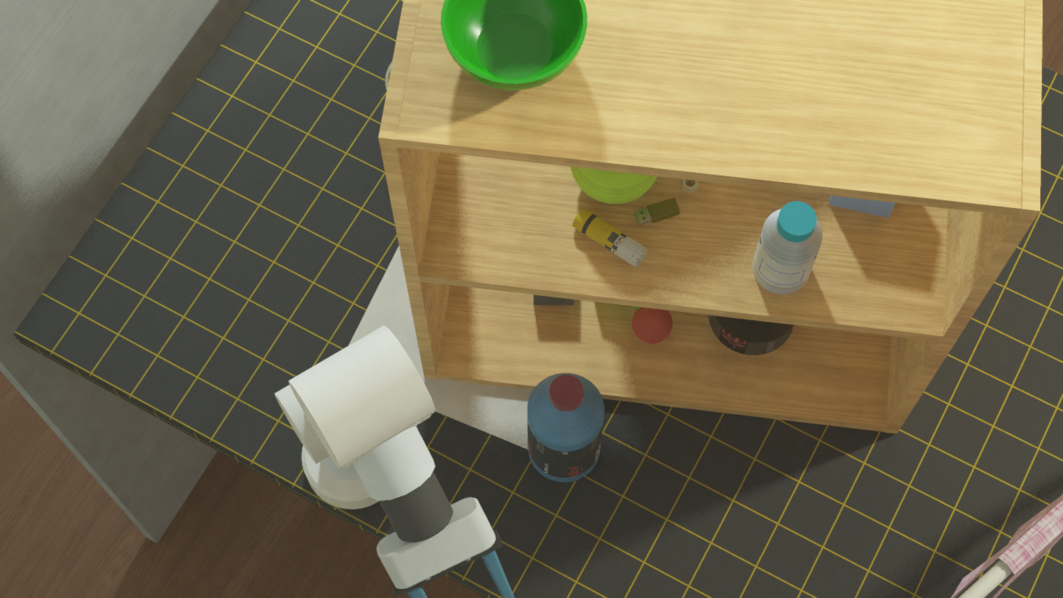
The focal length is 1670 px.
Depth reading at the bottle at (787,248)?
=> approximately 132 cm
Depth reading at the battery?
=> approximately 139 cm
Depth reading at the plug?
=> approximately 141 cm
